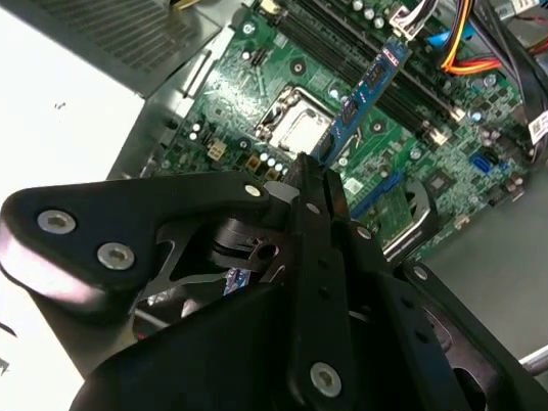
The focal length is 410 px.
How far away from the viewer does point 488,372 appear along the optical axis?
0.095 m

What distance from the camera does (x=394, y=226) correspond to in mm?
285

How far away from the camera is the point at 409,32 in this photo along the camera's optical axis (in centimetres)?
25.0

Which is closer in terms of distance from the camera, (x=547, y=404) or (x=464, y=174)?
(x=547, y=404)

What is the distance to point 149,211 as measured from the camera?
8.9 cm

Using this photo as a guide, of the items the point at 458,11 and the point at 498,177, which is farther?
the point at 498,177

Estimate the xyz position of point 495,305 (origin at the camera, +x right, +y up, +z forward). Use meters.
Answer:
(0.156, -0.070, 0.278)

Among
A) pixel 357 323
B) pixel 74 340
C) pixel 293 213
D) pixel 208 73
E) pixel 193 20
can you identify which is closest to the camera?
pixel 74 340

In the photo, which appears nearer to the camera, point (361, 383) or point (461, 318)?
point (361, 383)

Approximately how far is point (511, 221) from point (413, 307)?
264mm

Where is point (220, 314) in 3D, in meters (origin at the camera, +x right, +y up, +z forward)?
(-0.010, -0.021, 0.077)

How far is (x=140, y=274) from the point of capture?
0.073 meters

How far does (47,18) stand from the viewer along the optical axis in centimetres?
16.5

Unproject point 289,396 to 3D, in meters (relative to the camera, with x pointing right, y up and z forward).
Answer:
(0.002, -0.029, 0.061)

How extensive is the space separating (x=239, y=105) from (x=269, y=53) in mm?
46

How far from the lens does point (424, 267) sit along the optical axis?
12.5 centimetres

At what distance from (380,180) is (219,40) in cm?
16.6

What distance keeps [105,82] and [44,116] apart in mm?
35

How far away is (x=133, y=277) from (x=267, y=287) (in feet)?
0.098

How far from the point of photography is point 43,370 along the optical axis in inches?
2.92

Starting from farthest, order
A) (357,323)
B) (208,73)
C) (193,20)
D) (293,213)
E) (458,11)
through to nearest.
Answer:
1. (208,73)
2. (193,20)
3. (458,11)
4. (293,213)
5. (357,323)

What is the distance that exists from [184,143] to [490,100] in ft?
0.773

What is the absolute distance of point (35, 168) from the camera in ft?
0.626
